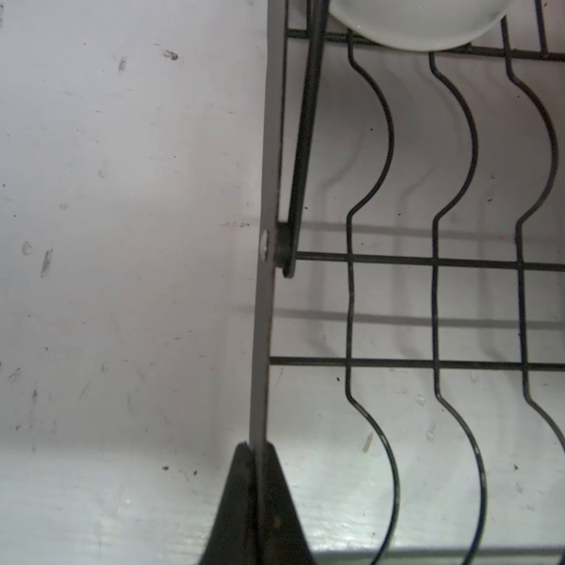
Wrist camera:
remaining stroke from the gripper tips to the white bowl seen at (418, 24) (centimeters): 12.0
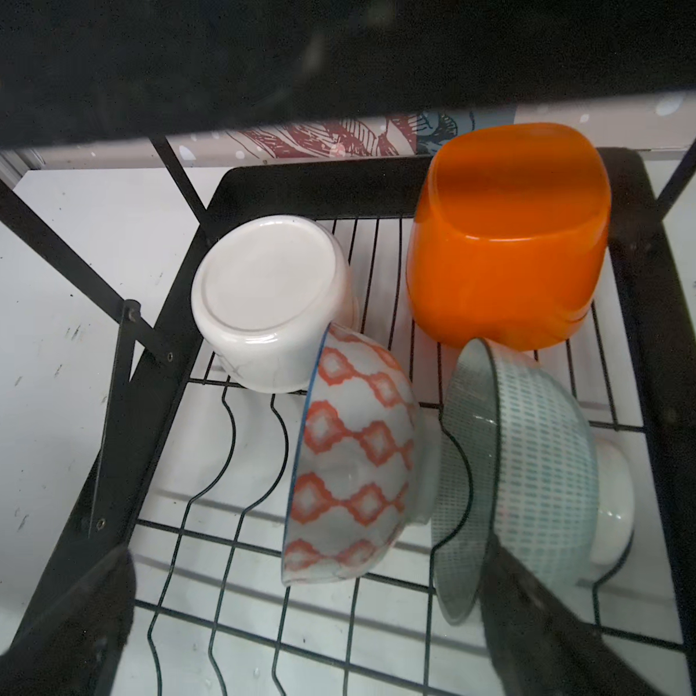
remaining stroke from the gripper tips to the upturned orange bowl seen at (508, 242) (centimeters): 12.4
